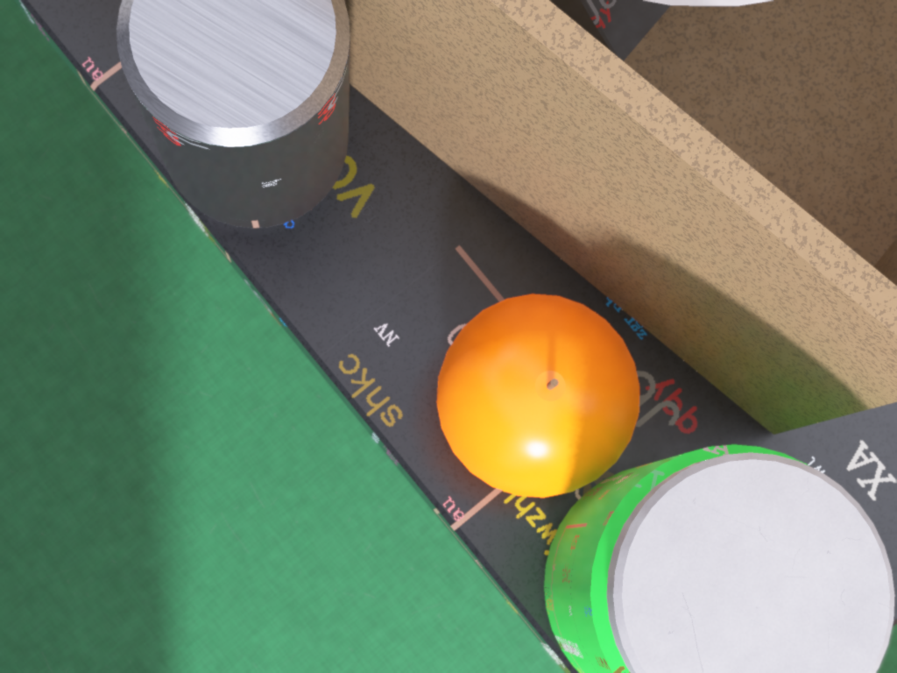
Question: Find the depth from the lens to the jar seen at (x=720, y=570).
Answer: 42.9 centimetres

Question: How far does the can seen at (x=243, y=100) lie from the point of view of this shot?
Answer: 44.4 centimetres

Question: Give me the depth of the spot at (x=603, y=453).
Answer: 50.9 centimetres

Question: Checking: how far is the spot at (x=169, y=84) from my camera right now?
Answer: 44.3 centimetres

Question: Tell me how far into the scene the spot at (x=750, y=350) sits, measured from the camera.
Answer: 49.8 centimetres

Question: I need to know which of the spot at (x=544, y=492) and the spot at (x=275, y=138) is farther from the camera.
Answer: The spot at (x=544, y=492)

